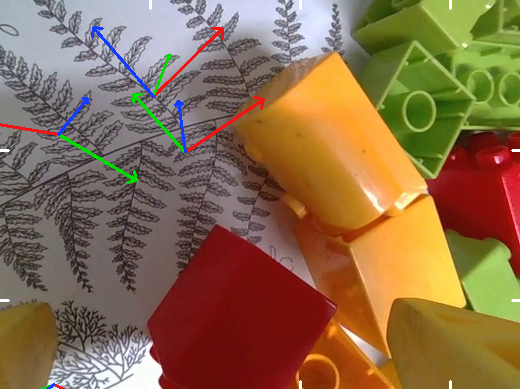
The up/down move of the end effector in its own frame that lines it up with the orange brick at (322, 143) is 3 cm up.
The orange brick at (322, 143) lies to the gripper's right.
